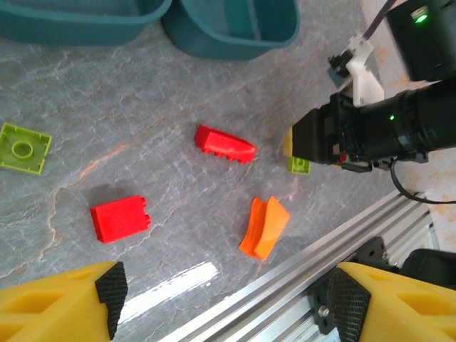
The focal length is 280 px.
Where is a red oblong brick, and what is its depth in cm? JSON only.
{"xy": [224, 142], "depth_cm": 29.7}
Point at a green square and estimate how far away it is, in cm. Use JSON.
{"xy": [23, 147], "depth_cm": 21.3}
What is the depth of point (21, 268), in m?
0.219
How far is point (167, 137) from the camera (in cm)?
29.8
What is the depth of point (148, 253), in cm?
27.3
